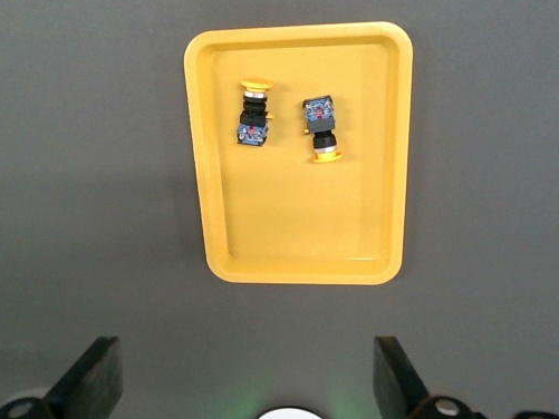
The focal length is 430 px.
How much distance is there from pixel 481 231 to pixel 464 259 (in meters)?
0.045

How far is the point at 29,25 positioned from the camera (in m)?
0.542

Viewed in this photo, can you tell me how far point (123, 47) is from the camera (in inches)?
21.28

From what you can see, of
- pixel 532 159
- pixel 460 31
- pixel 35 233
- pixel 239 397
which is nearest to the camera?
pixel 460 31

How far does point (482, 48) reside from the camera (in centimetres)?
50.0

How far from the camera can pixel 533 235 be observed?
0.575 metres

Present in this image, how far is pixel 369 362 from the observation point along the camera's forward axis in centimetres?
67.6

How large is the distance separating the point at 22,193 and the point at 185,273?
27.2 centimetres

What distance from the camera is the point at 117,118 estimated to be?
576 mm

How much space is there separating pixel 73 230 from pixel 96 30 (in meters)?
0.294

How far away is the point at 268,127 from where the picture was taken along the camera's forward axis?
55.4 centimetres

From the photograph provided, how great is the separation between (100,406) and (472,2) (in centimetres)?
53.3

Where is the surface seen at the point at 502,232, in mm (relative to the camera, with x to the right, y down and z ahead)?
(295, 30, 578)

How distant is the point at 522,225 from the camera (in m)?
0.572

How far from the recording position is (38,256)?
67.1cm

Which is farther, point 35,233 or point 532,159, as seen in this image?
point 35,233

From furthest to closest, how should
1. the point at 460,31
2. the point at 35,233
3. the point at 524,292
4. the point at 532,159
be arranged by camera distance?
the point at 35,233
the point at 524,292
the point at 532,159
the point at 460,31

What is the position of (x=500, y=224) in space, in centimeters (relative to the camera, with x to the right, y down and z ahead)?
(29.1, 2.0, 57.4)

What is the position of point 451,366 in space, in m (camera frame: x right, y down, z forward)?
(0.260, 0.237, 0.663)

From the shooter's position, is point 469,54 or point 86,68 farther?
point 86,68

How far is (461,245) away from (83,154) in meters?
0.539

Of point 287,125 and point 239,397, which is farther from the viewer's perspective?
point 239,397

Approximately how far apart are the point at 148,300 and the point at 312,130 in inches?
14.83
